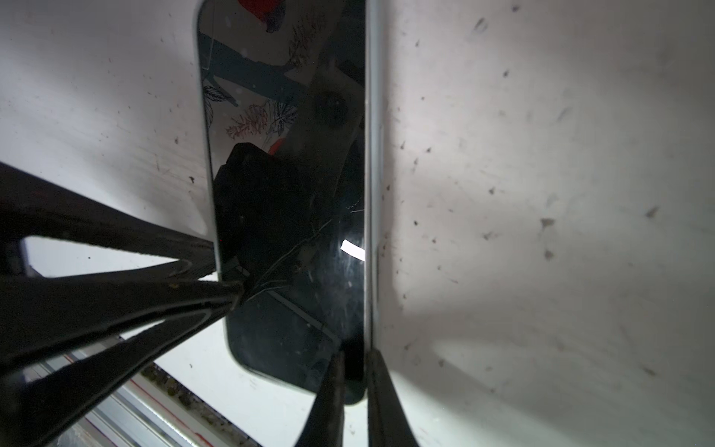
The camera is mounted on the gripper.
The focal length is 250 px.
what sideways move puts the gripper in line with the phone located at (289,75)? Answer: Around 22 mm left.
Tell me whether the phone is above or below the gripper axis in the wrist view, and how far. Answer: 90 mm up relative to the gripper axis.
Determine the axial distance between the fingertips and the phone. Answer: 38 mm.
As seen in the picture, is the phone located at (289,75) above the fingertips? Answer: Yes.
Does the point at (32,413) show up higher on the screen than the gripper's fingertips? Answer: No.
